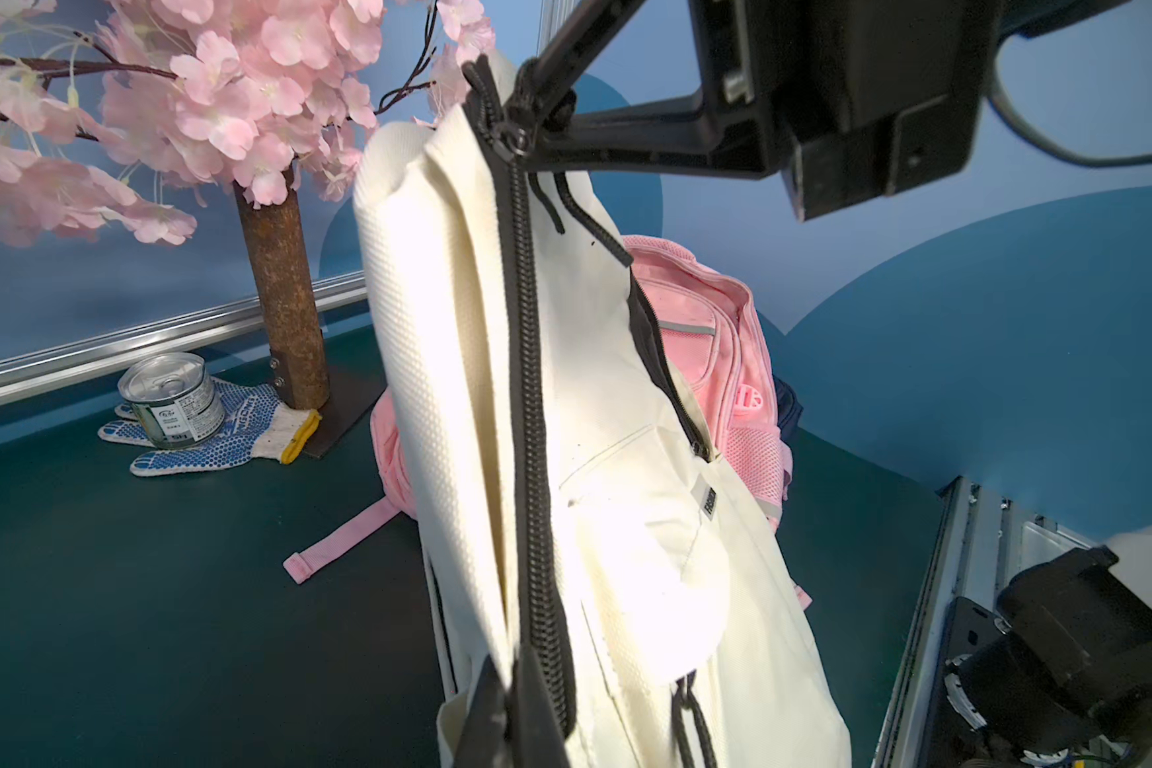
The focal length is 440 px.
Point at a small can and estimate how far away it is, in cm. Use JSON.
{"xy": [167, 383], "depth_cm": 41.8}
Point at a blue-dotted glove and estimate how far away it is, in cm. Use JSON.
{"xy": [268, 430], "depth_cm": 45.1}
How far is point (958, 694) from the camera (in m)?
0.337
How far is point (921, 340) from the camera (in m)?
0.510
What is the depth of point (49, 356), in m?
0.427
